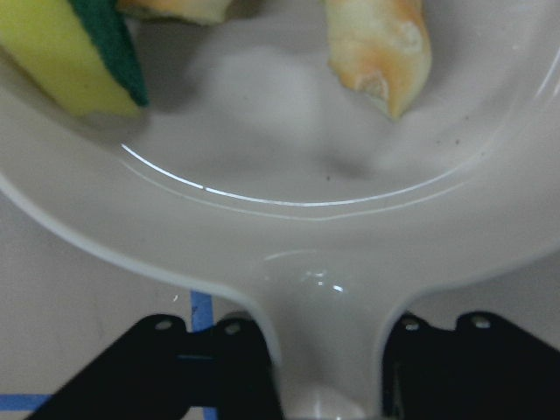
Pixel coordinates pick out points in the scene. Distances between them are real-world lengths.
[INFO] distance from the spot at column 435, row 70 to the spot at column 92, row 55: 0.13 meters
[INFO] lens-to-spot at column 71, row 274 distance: 0.18 meters
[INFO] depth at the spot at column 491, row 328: 0.10 meters
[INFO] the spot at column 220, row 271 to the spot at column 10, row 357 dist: 0.12 meters
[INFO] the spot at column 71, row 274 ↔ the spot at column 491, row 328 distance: 0.17 meters
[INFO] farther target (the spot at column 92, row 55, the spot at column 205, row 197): The spot at column 205, row 197
